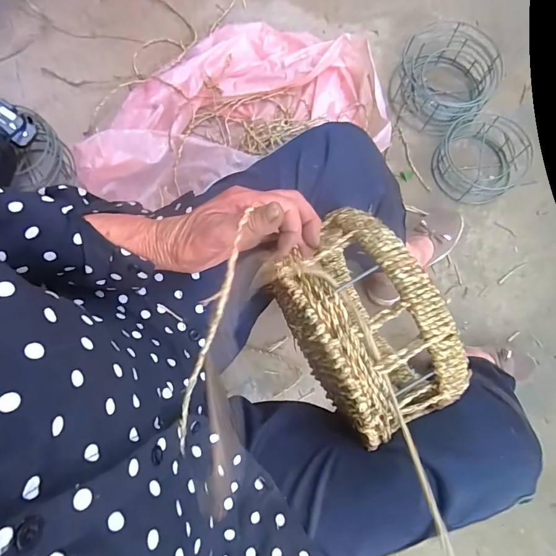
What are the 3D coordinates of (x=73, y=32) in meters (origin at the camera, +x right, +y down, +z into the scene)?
(-0.513, -0.615, 0.973)

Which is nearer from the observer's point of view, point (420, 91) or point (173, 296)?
point (173, 296)

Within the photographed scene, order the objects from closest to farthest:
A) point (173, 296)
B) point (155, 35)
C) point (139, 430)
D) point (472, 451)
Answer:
point (139, 430), point (472, 451), point (173, 296), point (155, 35)

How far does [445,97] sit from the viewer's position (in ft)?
2.979

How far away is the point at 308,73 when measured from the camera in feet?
2.881

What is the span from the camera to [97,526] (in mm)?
178

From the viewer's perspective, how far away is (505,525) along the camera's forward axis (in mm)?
730

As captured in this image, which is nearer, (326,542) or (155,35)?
(326,542)

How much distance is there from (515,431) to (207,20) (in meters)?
1.083

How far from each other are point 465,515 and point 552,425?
0.592 m

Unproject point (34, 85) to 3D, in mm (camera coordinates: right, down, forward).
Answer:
(-590, -466, 941)

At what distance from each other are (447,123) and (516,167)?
0.584 feet

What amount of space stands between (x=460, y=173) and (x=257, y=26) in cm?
57.9

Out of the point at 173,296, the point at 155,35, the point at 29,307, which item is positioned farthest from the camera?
the point at 155,35

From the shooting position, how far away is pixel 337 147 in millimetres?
388

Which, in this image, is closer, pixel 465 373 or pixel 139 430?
pixel 139 430

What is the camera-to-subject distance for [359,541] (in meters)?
0.332

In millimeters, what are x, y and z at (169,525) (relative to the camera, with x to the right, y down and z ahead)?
(-62, 141, 222)

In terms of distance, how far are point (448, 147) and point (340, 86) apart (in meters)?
0.282

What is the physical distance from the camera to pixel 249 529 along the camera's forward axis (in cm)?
34.2

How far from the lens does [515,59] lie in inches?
36.36

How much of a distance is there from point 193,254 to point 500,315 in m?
0.730

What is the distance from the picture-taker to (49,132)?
0.820 metres
